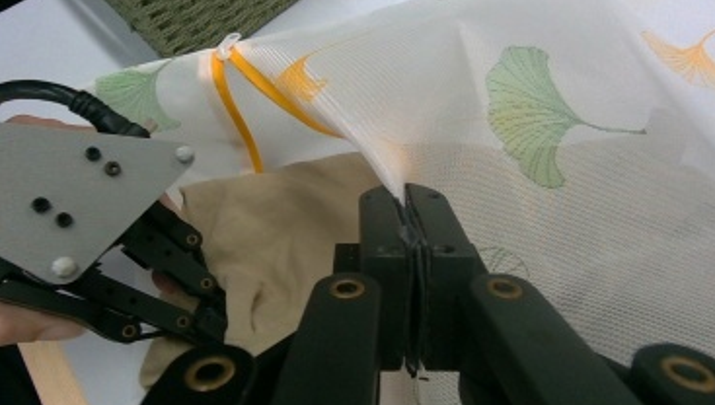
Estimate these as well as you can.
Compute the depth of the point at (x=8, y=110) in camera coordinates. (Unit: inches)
Depth: 13.6 in.

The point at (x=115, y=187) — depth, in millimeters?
It's roughly 142 mm from the lens.

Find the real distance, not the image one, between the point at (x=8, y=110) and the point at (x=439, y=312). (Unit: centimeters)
Around 41.0 cm.

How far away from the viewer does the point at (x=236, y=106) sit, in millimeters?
Maybe 230 mm.

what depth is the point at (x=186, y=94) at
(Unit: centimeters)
It's roughly 23.0 cm from the lens.

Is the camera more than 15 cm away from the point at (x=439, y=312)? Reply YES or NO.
NO

